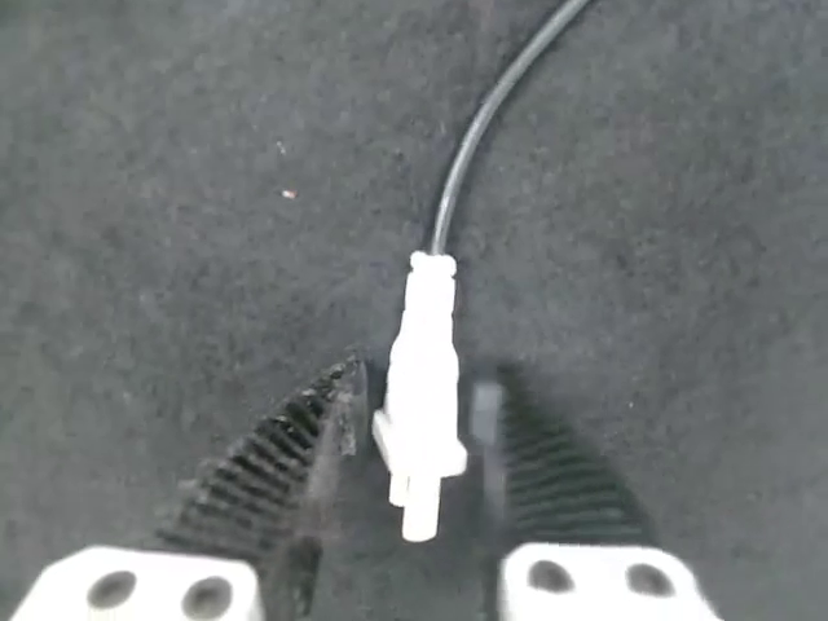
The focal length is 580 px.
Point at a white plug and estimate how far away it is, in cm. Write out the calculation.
Position in the image: (415, 427)
Endpoints: (410, 272), (425, 539)
Size in pixels = sqrt((425 - 410)**2 + (539 - 272)**2) = 267 px
Actual size ~ 5.1 cm
Depth = focal length * actual size / size in pixels = 580 * 5.1 / 267 = 11.1 cm
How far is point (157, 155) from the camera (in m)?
0.104
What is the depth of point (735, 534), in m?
0.139
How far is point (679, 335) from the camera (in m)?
0.123
